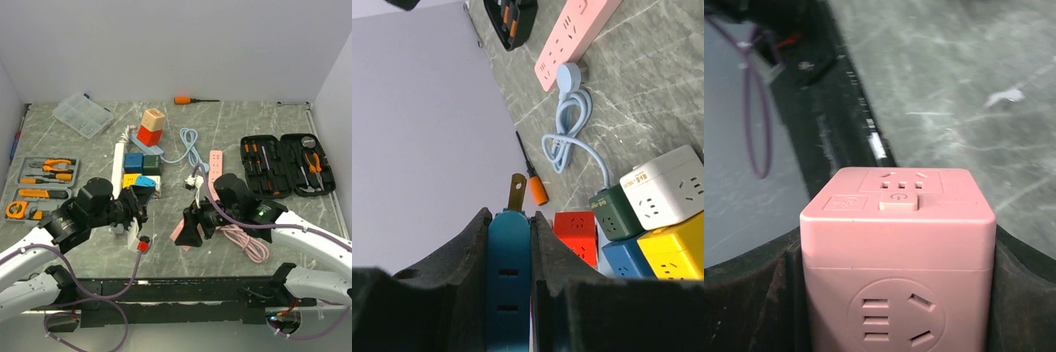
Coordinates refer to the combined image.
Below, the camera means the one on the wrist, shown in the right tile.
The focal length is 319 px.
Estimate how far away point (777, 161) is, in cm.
41.3
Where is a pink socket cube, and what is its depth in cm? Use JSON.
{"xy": [897, 213], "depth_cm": 9.1}
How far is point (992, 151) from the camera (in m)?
0.273
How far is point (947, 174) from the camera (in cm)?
12.5
